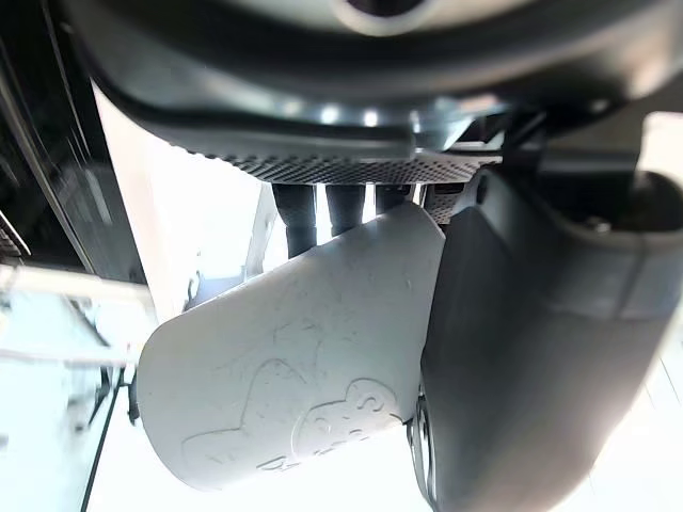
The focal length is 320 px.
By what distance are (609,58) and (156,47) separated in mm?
58

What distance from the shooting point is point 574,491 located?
0.060m

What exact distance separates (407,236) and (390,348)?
0.030m

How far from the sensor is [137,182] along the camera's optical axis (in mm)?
399

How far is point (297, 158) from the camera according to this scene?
0.198ft

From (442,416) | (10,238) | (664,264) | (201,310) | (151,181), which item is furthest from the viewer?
(10,238)

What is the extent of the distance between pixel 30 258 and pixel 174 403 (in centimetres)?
82.1

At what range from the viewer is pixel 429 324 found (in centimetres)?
6.9

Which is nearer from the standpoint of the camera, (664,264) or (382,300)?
(664,264)

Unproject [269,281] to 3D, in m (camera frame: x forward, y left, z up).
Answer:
(0.091, 0.026, -0.002)

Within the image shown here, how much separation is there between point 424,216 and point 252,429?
7.3 cm

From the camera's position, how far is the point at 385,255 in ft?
0.279

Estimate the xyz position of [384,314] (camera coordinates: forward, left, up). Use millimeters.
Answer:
(80, -7, -10)

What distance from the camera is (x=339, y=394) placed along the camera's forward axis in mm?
79

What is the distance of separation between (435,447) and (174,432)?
0.222ft

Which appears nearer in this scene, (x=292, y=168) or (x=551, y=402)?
(x=551, y=402)

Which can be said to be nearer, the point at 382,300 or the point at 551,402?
the point at 551,402

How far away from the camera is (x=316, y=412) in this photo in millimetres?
80

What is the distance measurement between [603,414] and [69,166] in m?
0.590

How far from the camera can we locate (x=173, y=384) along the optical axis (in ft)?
0.282

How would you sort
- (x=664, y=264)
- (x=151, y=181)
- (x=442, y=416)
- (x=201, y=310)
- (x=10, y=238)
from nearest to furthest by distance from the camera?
(x=664, y=264)
(x=442, y=416)
(x=201, y=310)
(x=151, y=181)
(x=10, y=238)

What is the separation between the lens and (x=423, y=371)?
72 mm

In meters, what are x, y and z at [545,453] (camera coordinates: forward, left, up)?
(0.054, -0.032, -0.031)
